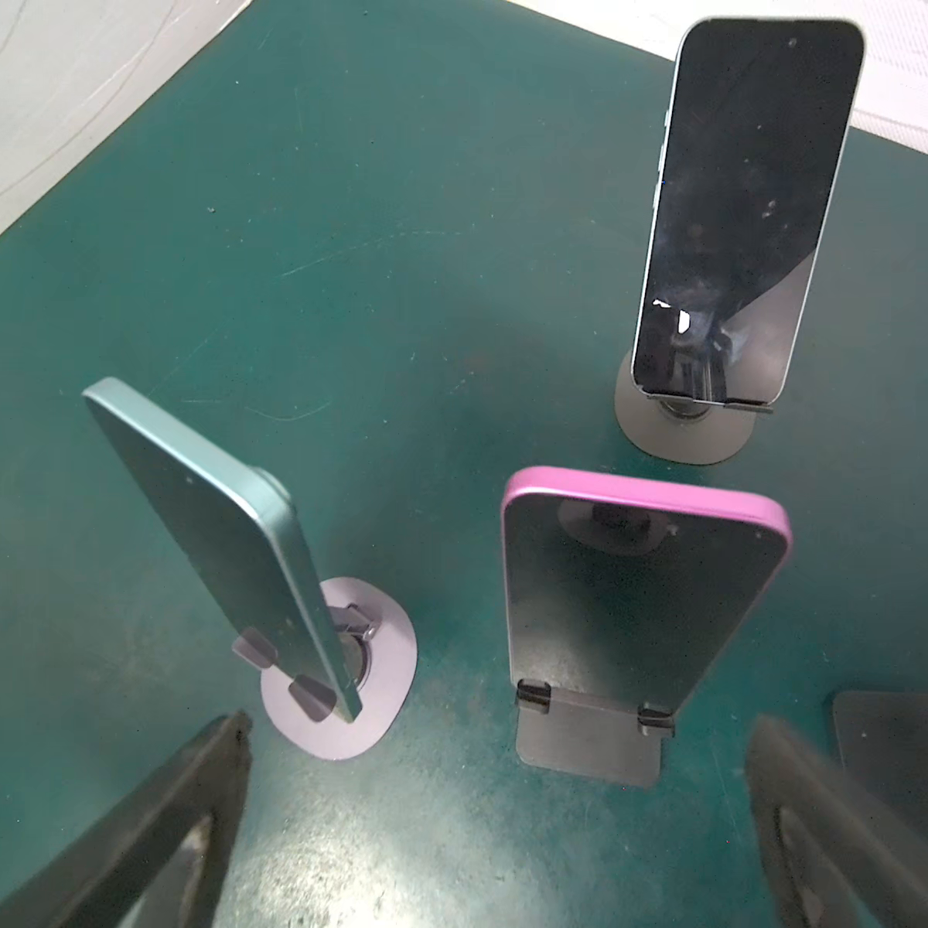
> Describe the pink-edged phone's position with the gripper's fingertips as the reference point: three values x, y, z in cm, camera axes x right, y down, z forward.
(4.2, -1.0, 6.0)
